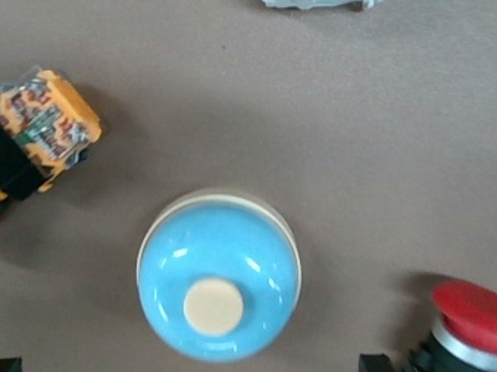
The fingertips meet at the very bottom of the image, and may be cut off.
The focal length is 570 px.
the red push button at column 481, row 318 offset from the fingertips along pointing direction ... 1.2 inches
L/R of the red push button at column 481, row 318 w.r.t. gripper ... right
